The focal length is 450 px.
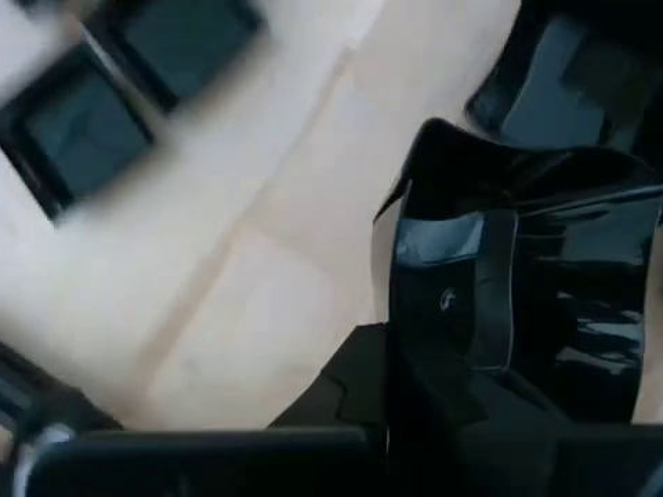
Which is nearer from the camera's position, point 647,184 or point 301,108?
point 647,184

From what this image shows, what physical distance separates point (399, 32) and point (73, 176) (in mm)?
160

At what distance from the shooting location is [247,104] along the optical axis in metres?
0.207

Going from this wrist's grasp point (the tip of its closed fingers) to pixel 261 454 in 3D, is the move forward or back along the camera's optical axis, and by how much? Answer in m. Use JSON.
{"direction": "back", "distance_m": 0.074}

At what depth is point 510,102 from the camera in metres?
0.194

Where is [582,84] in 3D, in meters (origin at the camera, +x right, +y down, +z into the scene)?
(0.108, -0.070, 0.190)

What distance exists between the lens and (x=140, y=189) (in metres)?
0.214

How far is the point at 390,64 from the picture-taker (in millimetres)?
201

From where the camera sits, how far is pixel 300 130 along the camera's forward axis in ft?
0.675

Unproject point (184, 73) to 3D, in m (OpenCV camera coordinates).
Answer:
(-0.065, -0.077, 0.198)

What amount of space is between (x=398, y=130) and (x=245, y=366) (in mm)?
131

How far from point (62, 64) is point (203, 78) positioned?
6.5 cm

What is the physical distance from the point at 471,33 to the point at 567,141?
6.3 cm

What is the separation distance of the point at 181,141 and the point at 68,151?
0.050 meters

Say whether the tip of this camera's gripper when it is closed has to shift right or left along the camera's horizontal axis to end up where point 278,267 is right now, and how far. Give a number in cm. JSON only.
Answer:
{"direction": "left", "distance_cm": 3.6}

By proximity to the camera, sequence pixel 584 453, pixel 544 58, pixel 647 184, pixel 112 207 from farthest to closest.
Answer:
pixel 112 207
pixel 544 58
pixel 647 184
pixel 584 453

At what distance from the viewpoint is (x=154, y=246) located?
215mm

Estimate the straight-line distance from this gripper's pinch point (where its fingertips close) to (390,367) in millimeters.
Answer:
24

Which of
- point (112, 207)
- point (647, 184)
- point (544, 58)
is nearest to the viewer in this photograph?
point (647, 184)

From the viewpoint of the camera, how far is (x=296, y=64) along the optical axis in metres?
0.204

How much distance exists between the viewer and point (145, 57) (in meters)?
0.199

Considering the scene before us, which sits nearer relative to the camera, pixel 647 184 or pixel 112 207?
pixel 647 184

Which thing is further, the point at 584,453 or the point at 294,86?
the point at 294,86

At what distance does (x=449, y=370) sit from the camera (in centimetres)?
7.4

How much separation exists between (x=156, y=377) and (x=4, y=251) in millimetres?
98

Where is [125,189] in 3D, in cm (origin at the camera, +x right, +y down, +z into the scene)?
(-9.9, -2.8, 21.5)

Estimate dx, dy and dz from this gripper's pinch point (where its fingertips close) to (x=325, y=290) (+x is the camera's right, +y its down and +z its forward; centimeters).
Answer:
(-1.5, -0.1, 9.9)
